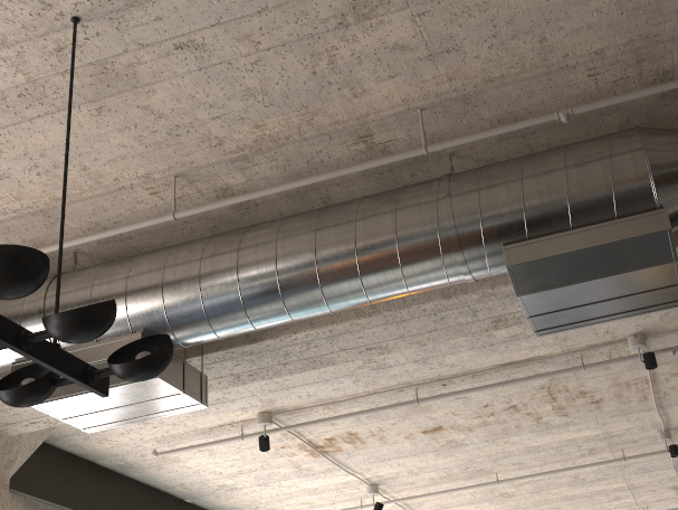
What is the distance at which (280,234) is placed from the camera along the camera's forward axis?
14.1 ft

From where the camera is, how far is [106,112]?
3.97 metres

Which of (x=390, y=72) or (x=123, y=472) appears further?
(x=123, y=472)

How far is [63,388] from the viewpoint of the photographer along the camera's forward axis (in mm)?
4588

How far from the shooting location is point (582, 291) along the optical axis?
4.04 metres

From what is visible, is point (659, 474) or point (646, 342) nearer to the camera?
point (646, 342)

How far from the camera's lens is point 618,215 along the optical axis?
386cm

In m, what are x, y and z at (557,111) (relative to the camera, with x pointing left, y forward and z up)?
(-0.86, 3.85, 0.57)

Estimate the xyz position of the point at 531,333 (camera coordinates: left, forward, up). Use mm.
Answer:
(-1176, 6008, -482)

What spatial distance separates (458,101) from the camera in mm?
4066

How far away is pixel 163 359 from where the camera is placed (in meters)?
2.93

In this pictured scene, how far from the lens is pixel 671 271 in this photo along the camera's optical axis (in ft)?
12.9

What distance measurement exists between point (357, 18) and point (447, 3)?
327mm

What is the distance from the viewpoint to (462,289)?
4645mm

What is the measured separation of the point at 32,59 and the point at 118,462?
4.56 m

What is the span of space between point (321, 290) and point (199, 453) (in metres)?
3.73

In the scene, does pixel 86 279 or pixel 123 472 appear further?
pixel 123 472

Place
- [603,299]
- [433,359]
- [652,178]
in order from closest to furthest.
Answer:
[652,178] < [603,299] < [433,359]

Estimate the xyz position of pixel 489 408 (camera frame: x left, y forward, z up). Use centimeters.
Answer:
(-110, 721, -112)

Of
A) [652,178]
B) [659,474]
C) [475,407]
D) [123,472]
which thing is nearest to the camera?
[652,178]

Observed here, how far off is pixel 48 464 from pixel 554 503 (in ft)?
17.7

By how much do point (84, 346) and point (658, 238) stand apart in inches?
99.7

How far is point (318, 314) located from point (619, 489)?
21.4 feet
